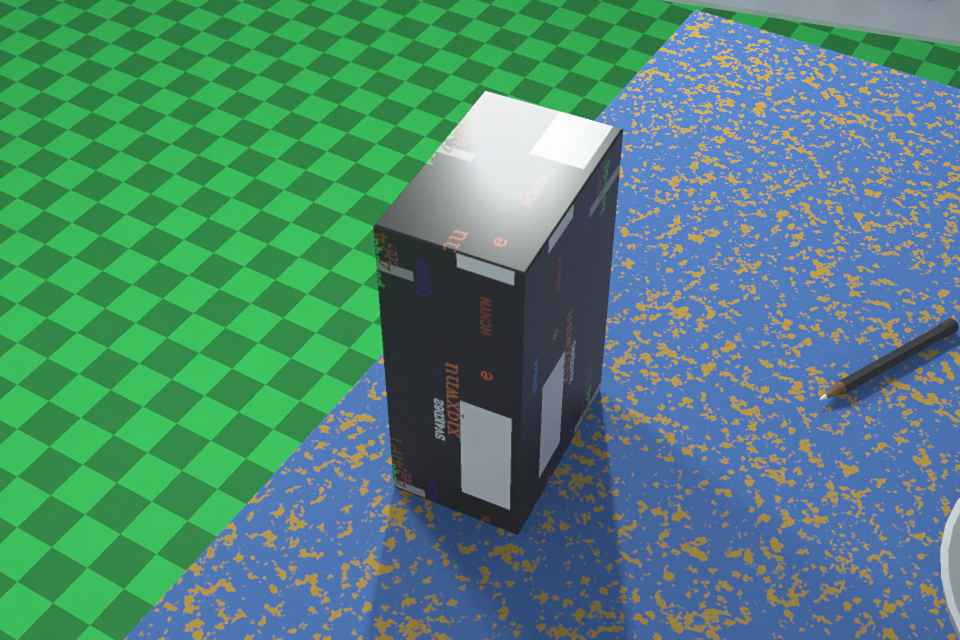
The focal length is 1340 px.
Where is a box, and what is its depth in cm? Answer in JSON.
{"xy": [497, 305], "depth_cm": 50.0}
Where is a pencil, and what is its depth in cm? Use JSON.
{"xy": [893, 358], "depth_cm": 66.0}
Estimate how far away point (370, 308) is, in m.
1.584
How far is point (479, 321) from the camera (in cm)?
51.1
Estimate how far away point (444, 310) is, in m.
0.516
